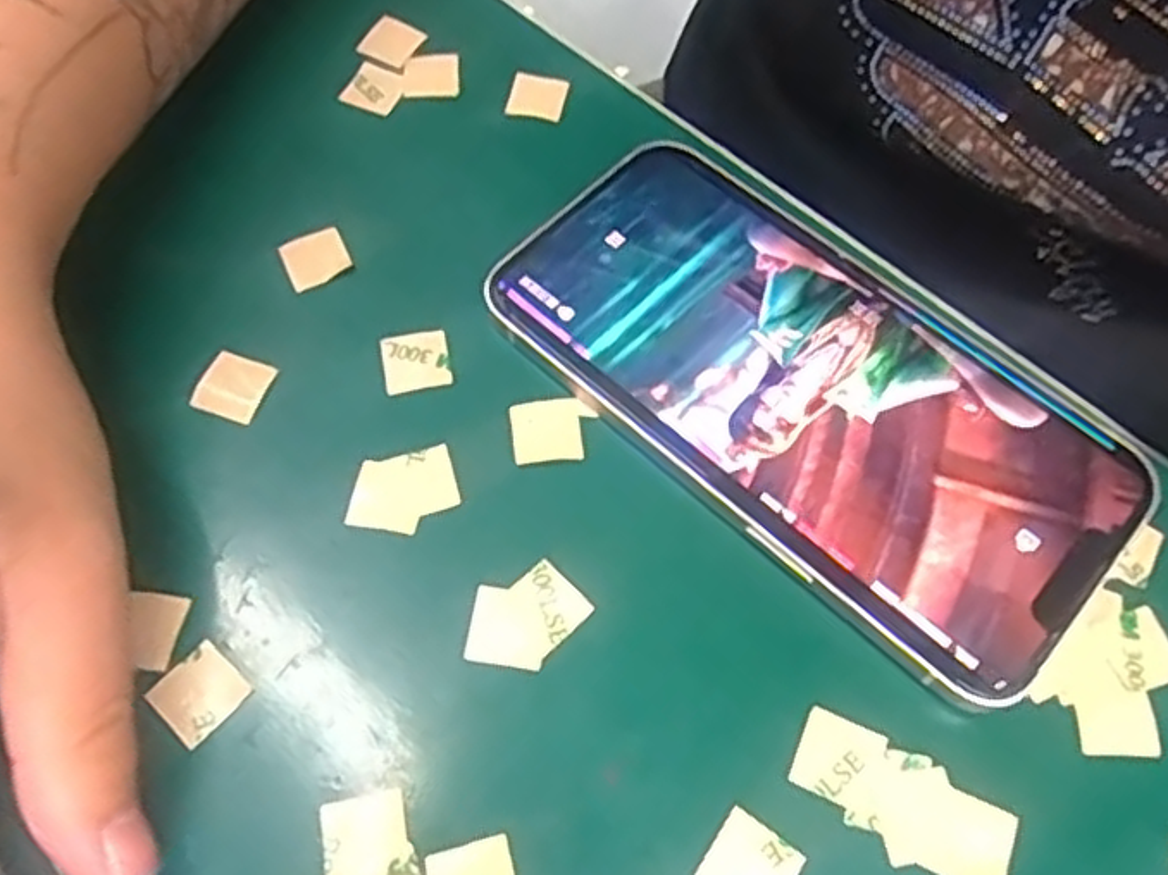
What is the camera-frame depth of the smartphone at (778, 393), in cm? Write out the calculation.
Edge pixels: (544, 224), (1080, 604)
Actual span across the line of sight: about 15.0 cm
Span in pixels = sqrt((1080 - 544)^2 + (604 - 224)^2) = 657 px
Focal length: about 1000 px
Depth = focal length * actual span / span in pixels = 1000 * 15.0 / 657 = 22.8 cm
